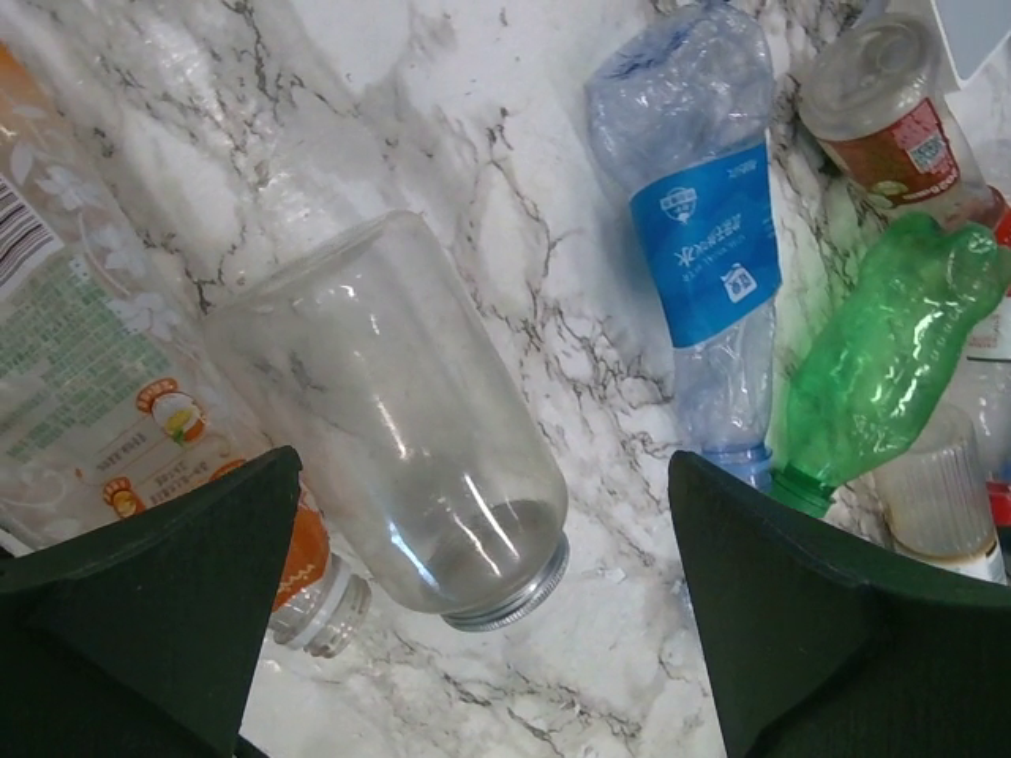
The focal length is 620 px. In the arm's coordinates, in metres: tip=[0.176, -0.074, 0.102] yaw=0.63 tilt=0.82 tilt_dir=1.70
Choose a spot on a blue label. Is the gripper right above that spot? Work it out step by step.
Blue label: at (703, 220)
Where the gripper would land: (437, 436)
Gap right in the image ≈ 0.109 m
Gap up in the image ≈ 0.065 m
Image right, in the arm's axes = (cos(yaw), sin(yaw)) = (cos(0.63), sin(0.63)) = (0.808, 0.589)
Image up, in the arm's axes = (-sin(yaw), cos(yaw)) = (-0.589, 0.808)
Move = gap right × image right + gap up × image up = 0.109 × (0.808, 0.589) + 0.065 × (-0.589, 0.808) = (0.050, 0.117) m
Goal = tip + move = (0.176, -0.074) + (0.050, 0.117) = (0.226, 0.043) m
Distance to move = √(0.050² + 0.117²) = 0.127 m
Lined up (within 0.02 m)? 0.127 ≥ 0.02, so no
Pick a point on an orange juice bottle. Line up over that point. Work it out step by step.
Orange juice bottle: at (120, 417)
Where the gripper would land: (437, 436)
Gap right in the image ≈ -0.078 m
Gap up in the image ≈ 0.010 m
Image right, in the arm's axes = (cos(yaw), sin(yaw)) = (cos(0.63), sin(0.63)) = (0.808, 0.589)
Image up, in the arm's axes = (-sin(yaw), cos(yaw)) = (-0.589, 0.808)
Move = gap right × image right + gap up × image up = -0.078 × (0.808, 0.589) + 0.010 × (-0.589, 0.808) = (-0.069, -0.038) m
Goal = tip + move = (0.176, -0.074) + (-0.069, -0.038) = (0.107, -0.112) m
Distance to move = √((-0.069)² + (-0.038)²) = 0.079 m
Lined up to begin with (within 0.02 m)? 0.079 ≥ 0.02, so no
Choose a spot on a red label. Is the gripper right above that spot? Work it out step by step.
Red label: at (904, 165)
Where the gripper would land: (437, 436)
Gap right in the image ≈ 0.222 m
Gap up in the image ≈ 0.093 m
Image right, in the arm's axes = (cos(yaw), sin(yaw)) = (cos(0.63), sin(0.63)) = (0.808, 0.589)
Image up, in the arm's axes = (-sin(yaw), cos(yaw)) = (-0.589, 0.808)
Move = gap right × image right + gap up × image up = 0.222 × (0.808, 0.589) + 0.093 × (-0.589, 0.808) = (0.125, 0.206) m
Goal = tip + move = (0.176, -0.074) + (0.125, 0.206) = (0.301, 0.132) m
Distance to move = √(0.125² + 0.206²) = 0.241 m
Lined up (within 0.02 m)? 0.241 ≥ 0.02, so no
